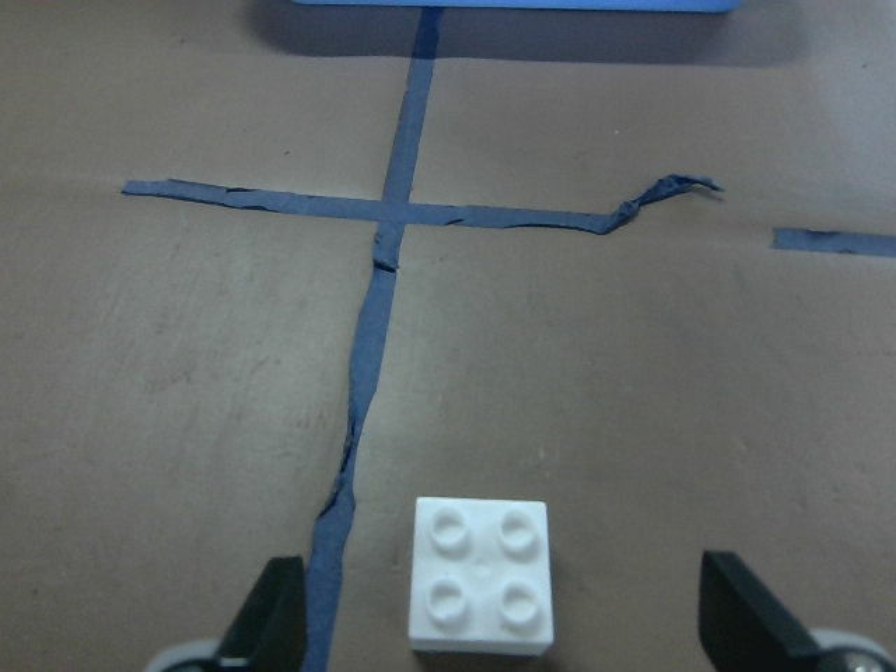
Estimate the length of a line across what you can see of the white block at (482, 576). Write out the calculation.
Real span ≈ 3.2 cm
Opposite edges: (412, 573), (549, 579)
Span in pixels = √((549 - 412)² + (579 - 573)²) = 137 px
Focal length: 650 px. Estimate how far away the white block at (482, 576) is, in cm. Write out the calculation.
Depth = focal length × real span / span in pixels = 650 × 3.2 / 137 = 15.2 cm
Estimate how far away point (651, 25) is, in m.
0.30
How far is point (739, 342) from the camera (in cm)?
20.7
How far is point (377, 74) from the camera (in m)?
0.28
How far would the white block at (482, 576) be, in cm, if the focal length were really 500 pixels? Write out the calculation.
Depth = focal length × real span / span in pixels = 500 × 3.2 / 137 = 11.7 cm
